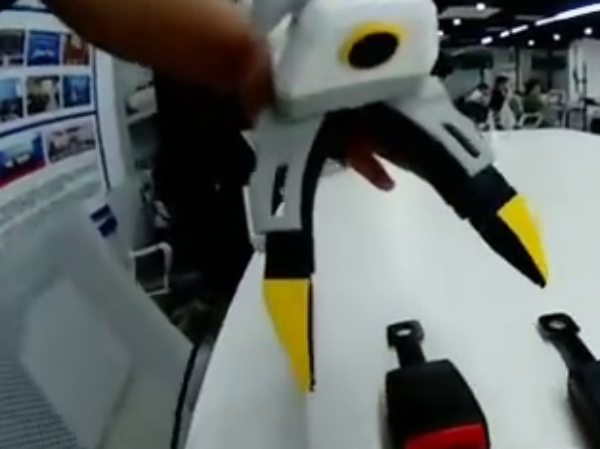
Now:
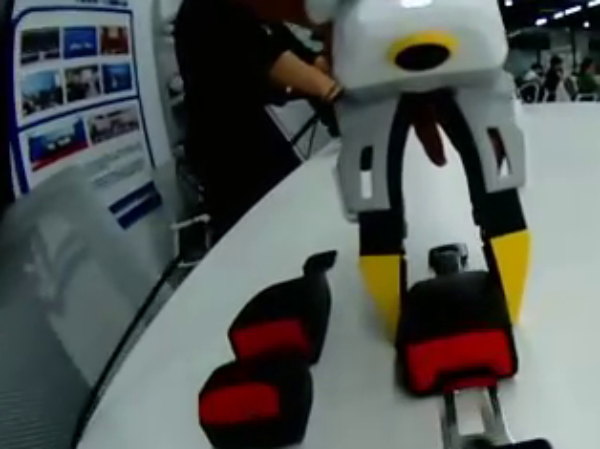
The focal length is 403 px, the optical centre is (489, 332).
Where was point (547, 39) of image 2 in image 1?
[490, 57]
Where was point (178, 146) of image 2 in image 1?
[142, 169]
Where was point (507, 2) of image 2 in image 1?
[455, 21]
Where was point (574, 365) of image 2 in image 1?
out of view
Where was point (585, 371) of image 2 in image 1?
out of view
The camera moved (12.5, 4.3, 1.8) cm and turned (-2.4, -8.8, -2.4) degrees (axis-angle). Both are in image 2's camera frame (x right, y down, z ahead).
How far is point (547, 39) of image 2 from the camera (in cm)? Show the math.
In image 1: (490, 57)
Lens distortion: too large to triangulate
Depth ≈ 501.2 cm
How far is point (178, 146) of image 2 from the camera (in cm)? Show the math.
In image 1: (142, 169)
Lens distortion: too large to triangulate
Depth ≈ 90.7 cm
